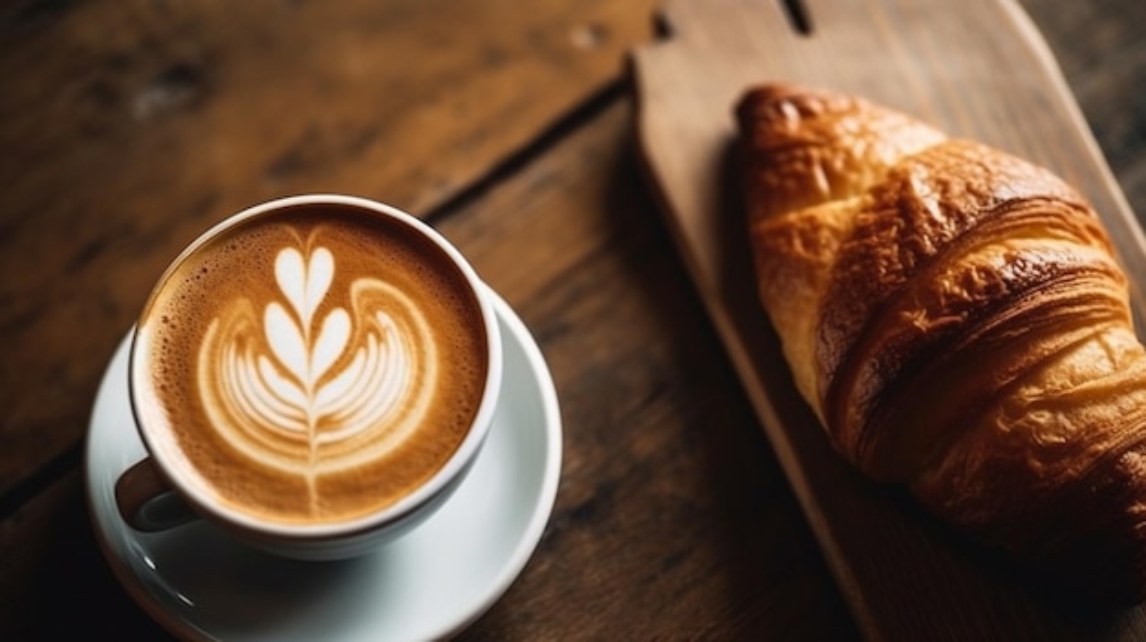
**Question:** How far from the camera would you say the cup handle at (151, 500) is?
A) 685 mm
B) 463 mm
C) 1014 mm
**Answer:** B

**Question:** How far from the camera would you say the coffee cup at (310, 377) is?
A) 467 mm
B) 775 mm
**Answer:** A

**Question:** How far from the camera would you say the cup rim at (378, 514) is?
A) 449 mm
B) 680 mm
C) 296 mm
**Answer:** A

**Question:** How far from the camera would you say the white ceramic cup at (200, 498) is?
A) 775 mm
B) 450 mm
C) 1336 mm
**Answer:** B

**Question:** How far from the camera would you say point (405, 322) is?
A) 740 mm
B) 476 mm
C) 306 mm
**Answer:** B

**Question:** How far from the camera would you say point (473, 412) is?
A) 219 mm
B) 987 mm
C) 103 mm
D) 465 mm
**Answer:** D

